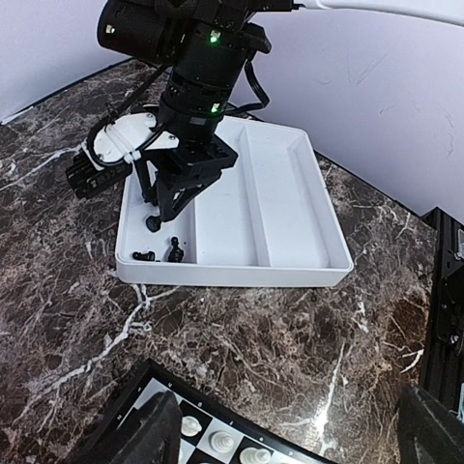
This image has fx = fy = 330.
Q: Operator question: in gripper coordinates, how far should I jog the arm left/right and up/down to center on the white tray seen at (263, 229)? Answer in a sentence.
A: The sideways and vertical offset from the gripper's axis to the white tray seen at (263, 229) is 2.7cm left and 7.2cm down.
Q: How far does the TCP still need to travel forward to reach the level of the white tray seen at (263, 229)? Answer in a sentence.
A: Measured along the approach axis, the fingertips are short of the white tray seen at (263, 229) by 30.7cm.
